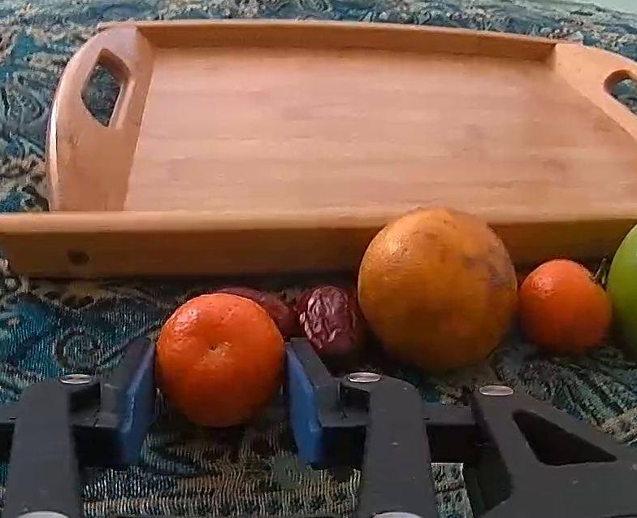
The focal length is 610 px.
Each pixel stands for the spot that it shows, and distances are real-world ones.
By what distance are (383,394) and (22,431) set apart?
59mm

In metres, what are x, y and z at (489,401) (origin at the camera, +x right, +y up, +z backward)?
(0.030, -0.024, -0.100)

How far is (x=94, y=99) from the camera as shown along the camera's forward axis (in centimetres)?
33.0

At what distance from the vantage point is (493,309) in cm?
17.6

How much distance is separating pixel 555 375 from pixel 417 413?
117 mm

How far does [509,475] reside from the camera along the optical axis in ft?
0.250

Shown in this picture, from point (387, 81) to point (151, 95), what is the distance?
0.487 feet

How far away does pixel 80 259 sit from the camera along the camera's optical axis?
201 millimetres

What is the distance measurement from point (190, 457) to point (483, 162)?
0.210 m

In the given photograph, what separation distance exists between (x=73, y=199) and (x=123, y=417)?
136mm

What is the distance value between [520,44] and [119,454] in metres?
0.444

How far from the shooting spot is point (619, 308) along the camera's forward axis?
0.656 ft

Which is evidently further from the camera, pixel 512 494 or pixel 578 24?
pixel 578 24

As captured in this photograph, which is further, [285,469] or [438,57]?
[438,57]

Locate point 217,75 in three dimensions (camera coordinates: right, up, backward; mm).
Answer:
(-61, 114, -361)

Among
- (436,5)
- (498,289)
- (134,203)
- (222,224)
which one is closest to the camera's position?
(498,289)

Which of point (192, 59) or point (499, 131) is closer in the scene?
point (499, 131)

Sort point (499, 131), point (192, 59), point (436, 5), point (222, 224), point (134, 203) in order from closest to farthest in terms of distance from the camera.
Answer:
point (222, 224) < point (134, 203) < point (499, 131) < point (192, 59) < point (436, 5)

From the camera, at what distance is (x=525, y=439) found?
85mm

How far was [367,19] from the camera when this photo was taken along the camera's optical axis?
1.690 feet

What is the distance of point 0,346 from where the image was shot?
6.97 inches

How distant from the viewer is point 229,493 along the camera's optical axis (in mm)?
148

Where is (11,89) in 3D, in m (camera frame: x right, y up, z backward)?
(-0.186, 0.103, -0.327)
